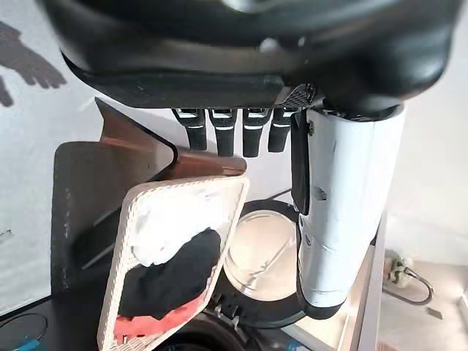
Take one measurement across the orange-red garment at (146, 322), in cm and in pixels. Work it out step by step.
Actual size ≈ 17.5 cm
Edge pixels: (114, 331), (196, 309)
Size in pixels = √((196 − 114)² + (331 − 309)²) = 85 px
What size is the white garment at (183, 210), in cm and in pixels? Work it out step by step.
Actual size ≈ 18.9 cm
Edge pixels: (131, 244), (215, 191)
Size in pixels = √((215 − 131)² + (244 − 191)²) = 99 px
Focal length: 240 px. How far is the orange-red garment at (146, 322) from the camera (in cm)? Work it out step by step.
Depth = focal length × actual size ÷ size in pixels = 240 × 17.5 ÷ 85 = 49.4 cm
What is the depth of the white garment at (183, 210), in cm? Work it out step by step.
Depth = focal length × actual size ÷ size in pixels = 240 × 18.9 ÷ 99 = 45.8 cm
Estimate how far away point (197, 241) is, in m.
0.51
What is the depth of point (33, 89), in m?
0.52
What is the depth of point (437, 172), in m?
1.35
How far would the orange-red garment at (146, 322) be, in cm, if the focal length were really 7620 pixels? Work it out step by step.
Depth = focal length × actual size ÷ size in pixels = 7620 × 17.5 ÷ 85 = 1568.8 cm
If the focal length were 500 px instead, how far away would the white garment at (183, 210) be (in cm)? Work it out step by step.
Depth = focal length × actual size ÷ size in pixels = 500 × 18.9 ÷ 99 = 95.5 cm
